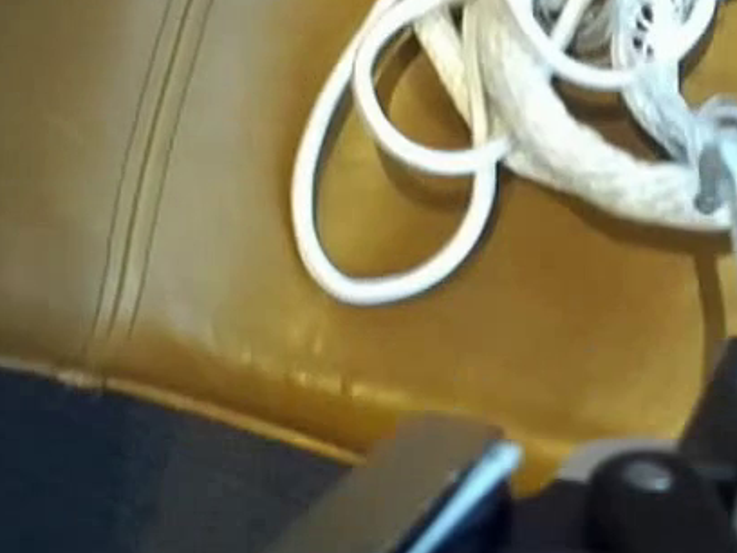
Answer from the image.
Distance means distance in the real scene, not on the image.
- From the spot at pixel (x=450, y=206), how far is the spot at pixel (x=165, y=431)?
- 91cm
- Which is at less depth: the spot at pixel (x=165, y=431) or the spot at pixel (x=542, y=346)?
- the spot at pixel (x=542, y=346)
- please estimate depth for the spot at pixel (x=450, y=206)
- 43cm
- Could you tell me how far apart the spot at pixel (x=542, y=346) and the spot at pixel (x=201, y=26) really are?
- 15cm
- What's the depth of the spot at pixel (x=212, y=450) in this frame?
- 128cm
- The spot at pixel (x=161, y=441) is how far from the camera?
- 130cm
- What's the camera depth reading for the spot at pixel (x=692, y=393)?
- 40cm
